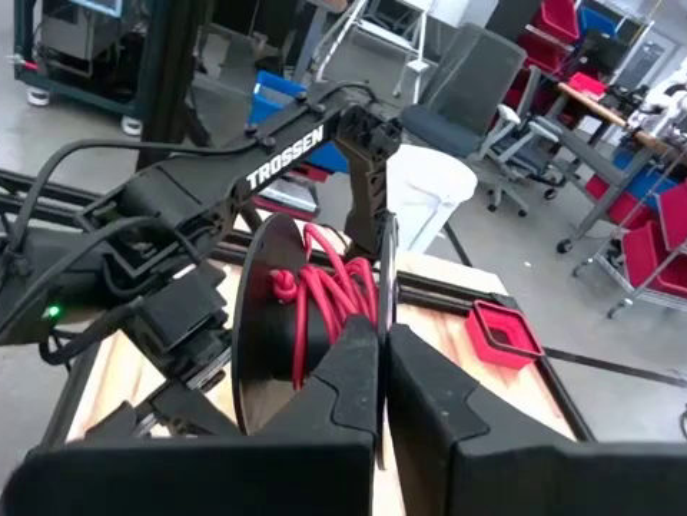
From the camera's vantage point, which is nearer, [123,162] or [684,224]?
[123,162]

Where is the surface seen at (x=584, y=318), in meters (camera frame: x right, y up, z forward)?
(1.504, -0.380, 2.894)

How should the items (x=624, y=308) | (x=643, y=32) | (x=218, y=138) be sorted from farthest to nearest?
(x=643, y=32) → (x=624, y=308) → (x=218, y=138)

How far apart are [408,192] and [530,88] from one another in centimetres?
219.3

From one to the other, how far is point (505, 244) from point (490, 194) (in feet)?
2.63

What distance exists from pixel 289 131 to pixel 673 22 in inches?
222.66

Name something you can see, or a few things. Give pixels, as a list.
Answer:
- spool disc (264,337)

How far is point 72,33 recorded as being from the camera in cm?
219.3

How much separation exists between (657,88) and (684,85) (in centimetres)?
15.3

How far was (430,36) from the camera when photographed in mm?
4814

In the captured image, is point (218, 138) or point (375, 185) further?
point (218, 138)

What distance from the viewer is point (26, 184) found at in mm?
676

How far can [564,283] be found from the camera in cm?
319.7

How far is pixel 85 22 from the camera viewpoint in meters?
2.17

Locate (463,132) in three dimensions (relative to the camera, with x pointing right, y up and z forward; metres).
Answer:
(0.775, 0.814, 3.018)

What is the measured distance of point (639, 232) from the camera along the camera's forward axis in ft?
10.26

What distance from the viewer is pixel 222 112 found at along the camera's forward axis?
9.687ft

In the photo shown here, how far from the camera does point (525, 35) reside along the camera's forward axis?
14.603ft
